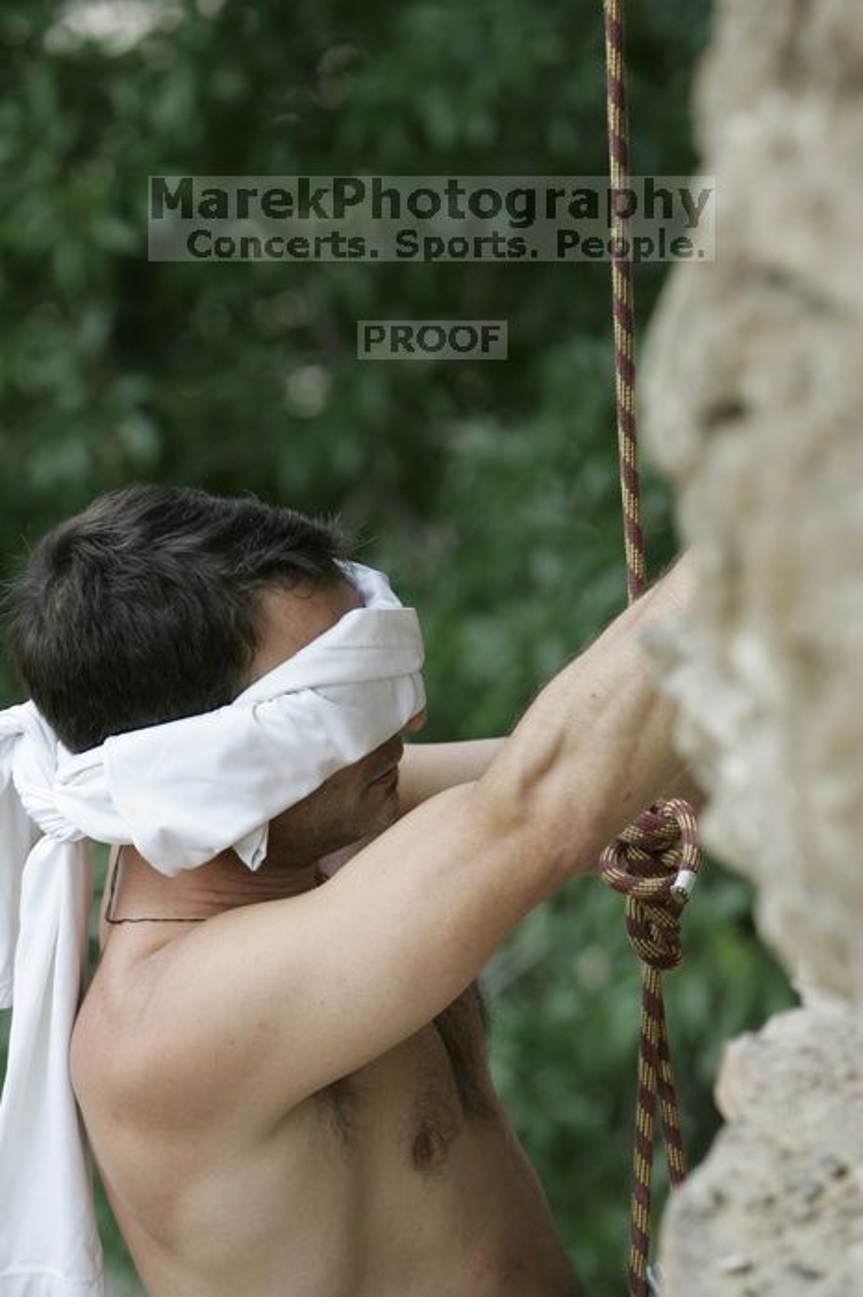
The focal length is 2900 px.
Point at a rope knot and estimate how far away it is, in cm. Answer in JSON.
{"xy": [654, 879], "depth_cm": 177.1}
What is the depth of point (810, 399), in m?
1.137
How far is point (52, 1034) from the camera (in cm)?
181.3
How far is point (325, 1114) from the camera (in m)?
1.750
